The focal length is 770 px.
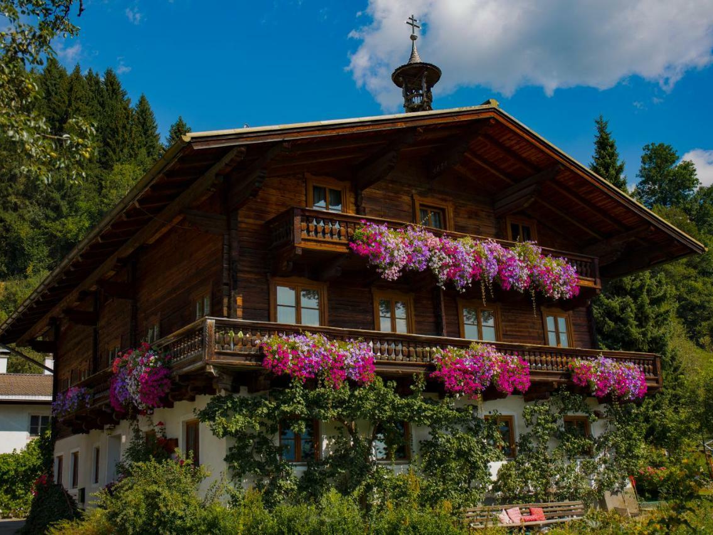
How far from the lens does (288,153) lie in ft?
61.7

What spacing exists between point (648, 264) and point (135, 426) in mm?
17540

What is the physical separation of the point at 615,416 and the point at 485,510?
686cm

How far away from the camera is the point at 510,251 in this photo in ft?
71.4

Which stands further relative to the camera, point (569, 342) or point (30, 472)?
point (30, 472)

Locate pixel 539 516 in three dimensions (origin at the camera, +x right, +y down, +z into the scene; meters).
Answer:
(4.75, 6.46, 19.90)

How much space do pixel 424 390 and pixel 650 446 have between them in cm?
1108

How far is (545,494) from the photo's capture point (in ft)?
69.0

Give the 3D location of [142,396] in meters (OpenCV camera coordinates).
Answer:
(-4.97, 2.99, 17.78)

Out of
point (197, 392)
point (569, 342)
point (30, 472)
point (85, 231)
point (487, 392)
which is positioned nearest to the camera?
point (197, 392)

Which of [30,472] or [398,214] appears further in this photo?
[30,472]

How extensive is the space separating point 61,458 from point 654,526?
79.3 feet

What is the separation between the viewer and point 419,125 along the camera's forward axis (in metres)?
20.8

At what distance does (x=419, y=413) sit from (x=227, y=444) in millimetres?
4704

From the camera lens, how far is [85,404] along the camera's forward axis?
23379 mm

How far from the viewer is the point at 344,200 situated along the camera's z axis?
21.8 metres

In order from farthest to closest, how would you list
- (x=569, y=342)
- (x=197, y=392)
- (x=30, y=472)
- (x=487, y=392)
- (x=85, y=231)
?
1. (x=85, y=231)
2. (x=30, y=472)
3. (x=569, y=342)
4. (x=487, y=392)
5. (x=197, y=392)

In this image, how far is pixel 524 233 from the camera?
25888 mm

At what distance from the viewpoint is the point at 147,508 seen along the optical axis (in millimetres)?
15549

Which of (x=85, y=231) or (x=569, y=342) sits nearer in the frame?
(x=569, y=342)

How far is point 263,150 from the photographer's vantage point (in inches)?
726

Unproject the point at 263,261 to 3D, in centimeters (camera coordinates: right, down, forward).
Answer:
(-236, -14, 1955)

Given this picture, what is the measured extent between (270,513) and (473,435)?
6936 millimetres
